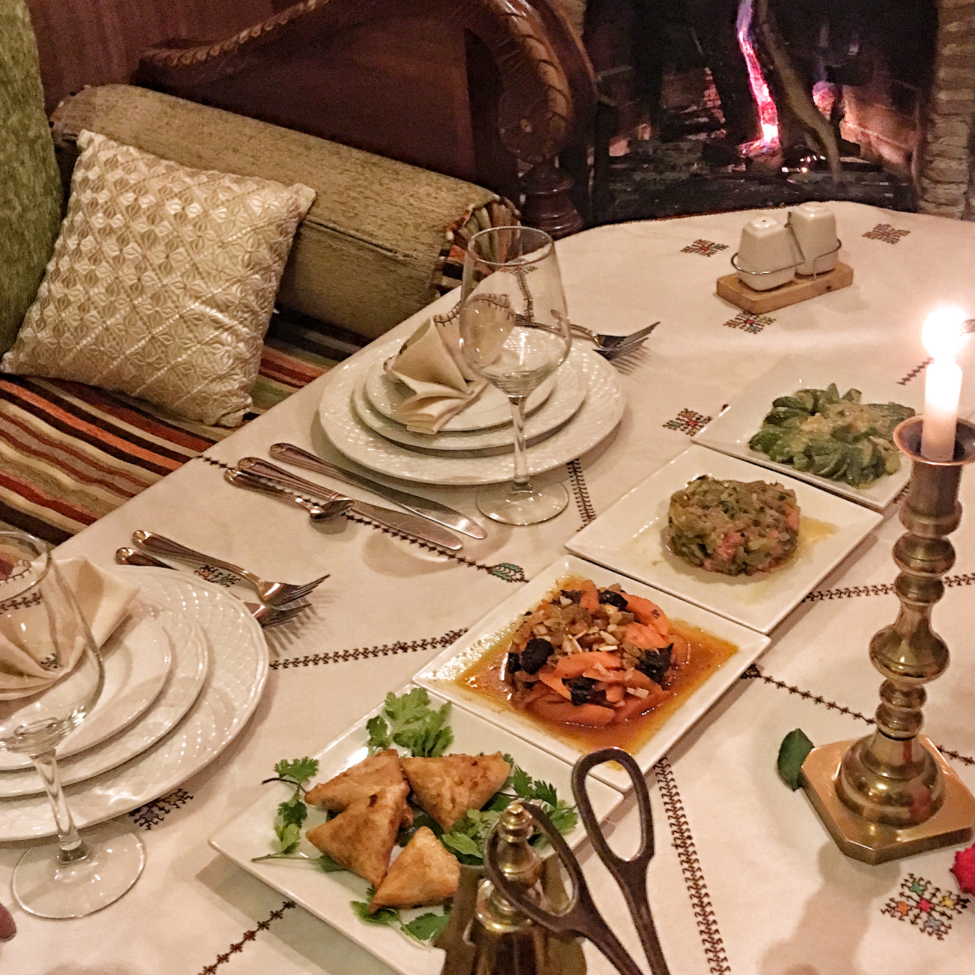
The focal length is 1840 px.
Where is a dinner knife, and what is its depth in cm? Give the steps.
Position in the image: (358, 506)
Opposite edges: (238, 461), (461, 545)
Apparent size = sqrt((461 - 238)^2 + (545 - 461)^2) = 238 px
Real size ≈ 18.6 cm
Distance from the camera = focal length * real size / apparent size = 1840 * 18.6 / 238 = 143.8 cm
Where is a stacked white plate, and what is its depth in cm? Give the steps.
Position in the image: (473, 427)
Opposite edges: (322, 427), (619, 418)
Apparent size = sqrt((619 - 322)^2 + (427 - 418)^2) = 297 px
Real size ≈ 24.5 cm
Distance from the camera = focal length * real size / apparent size = 1840 * 24.5 / 297 = 151.8 cm
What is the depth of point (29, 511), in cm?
185.1
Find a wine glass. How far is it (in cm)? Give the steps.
Position in the image: (515, 347)
Opposite edges: (509, 229), (524, 523)
Apparent size = sqrt((524 - 509)^2 + (523 - 229)^2) = 294 px
Real size ≈ 22.2 cm
Distance from the camera = focal length * real size / apparent size = 1840 * 22.2 / 294 = 138.9 cm
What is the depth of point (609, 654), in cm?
124.3
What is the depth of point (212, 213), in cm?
199.9
